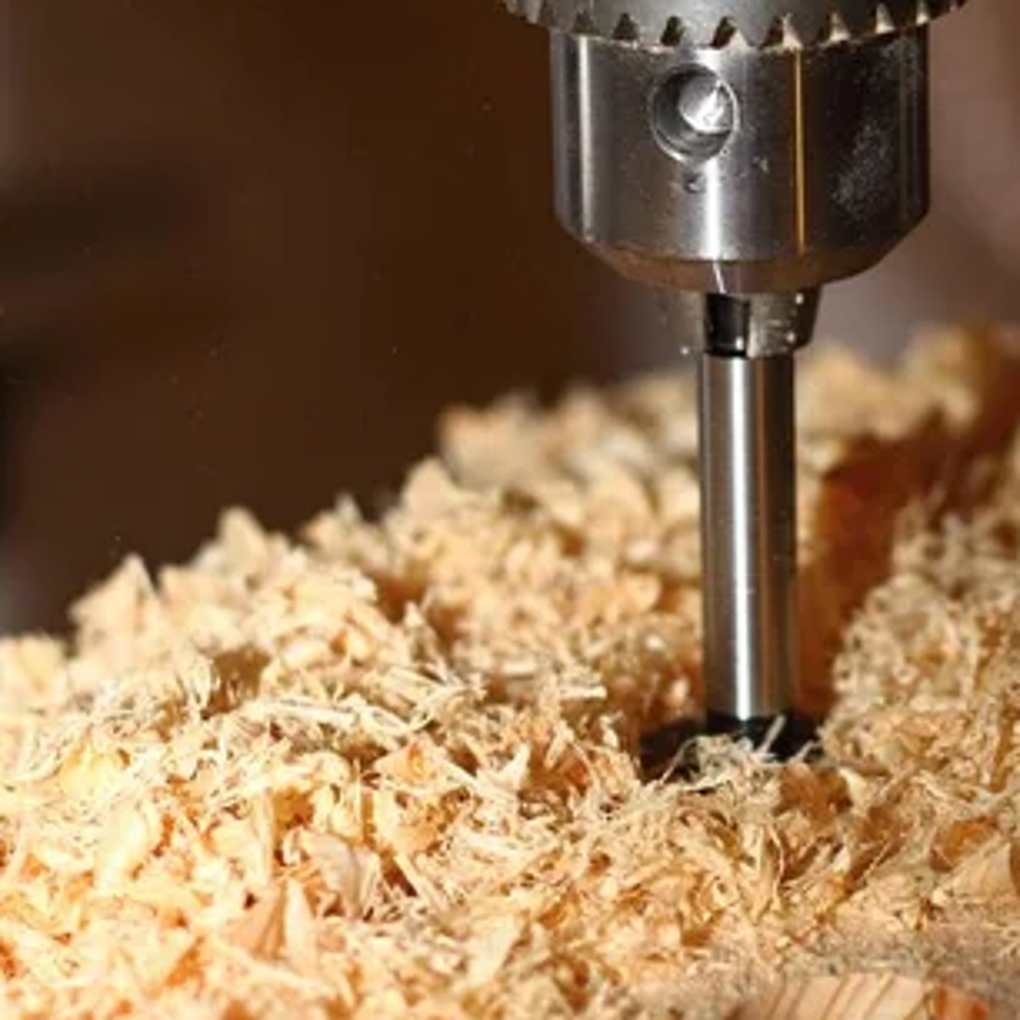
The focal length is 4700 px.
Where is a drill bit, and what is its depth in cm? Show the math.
Location: (748, 538)
Endpoints: (745, 355), (751, 735)
Size in pixels = √((751 − 745)² + (735 − 355)²) = 380 px
True size ≈ 4.1 cm
Depth = focal length × true size ÷ size in pixels = 4700 × 4.1 ÷ 380 = 50.7 cm
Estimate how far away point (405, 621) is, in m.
0.534
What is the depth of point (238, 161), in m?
0.605
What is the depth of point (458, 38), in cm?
58.7
